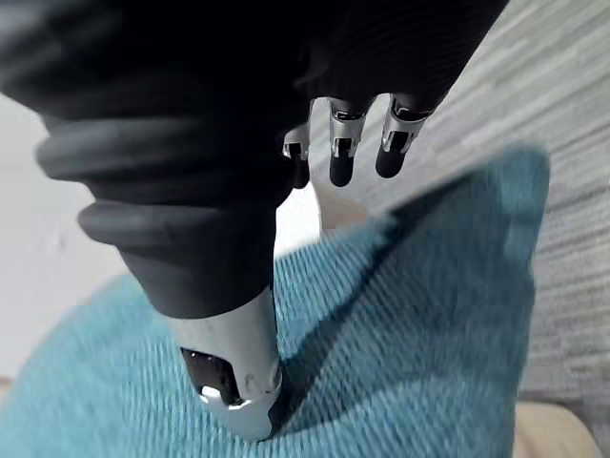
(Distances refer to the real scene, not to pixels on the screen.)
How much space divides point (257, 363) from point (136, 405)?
70mm

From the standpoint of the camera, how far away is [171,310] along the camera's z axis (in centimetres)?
6.3

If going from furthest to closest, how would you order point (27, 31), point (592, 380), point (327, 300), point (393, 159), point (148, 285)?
1. point (592, 380)
2. point (393, 159)
3. point (327, 300)
4. point (148, 285)
5. point (27, 31)

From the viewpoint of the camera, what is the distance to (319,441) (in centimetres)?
8.0

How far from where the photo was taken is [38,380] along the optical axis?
144 millimetres

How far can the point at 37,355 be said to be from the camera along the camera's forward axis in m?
0.176

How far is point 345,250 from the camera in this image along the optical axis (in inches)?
4.52

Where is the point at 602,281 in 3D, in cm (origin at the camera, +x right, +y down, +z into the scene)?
(46.9, 6.3, 43.3)

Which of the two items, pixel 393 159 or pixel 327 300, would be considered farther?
pixel 393 159

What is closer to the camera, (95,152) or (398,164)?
(95,152)

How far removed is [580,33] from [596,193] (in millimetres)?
364

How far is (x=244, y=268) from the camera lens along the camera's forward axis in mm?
61

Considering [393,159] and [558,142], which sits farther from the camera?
[558,142]

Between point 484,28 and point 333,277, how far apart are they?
8.2 cm

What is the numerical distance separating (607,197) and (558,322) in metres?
0.219

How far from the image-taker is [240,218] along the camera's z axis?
0.183 ft

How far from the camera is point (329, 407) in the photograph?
0.084 m

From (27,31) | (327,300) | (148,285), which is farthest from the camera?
(327,300)

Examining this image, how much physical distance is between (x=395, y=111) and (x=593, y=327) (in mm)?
536

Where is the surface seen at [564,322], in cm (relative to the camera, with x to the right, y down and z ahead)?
(42.3, 13.1, 45.1)

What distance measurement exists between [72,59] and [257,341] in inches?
2.41

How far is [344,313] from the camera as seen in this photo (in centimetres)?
10.3

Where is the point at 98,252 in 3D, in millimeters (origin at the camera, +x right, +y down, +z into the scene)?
(-643, 39, 929)
